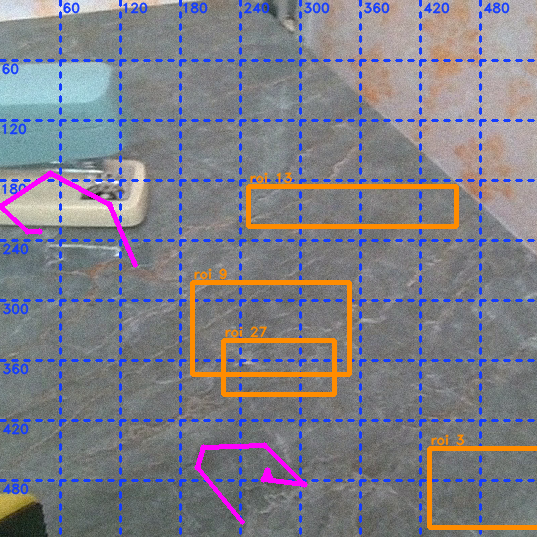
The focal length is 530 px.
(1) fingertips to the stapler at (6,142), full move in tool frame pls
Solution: Left 125 millimeters; up 44 millimeters; forward 158 millimeters.
